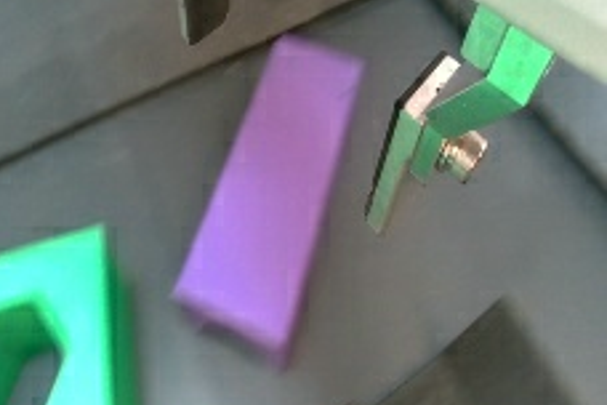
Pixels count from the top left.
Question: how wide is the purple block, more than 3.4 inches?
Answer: no

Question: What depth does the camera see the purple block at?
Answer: 8.3 inches

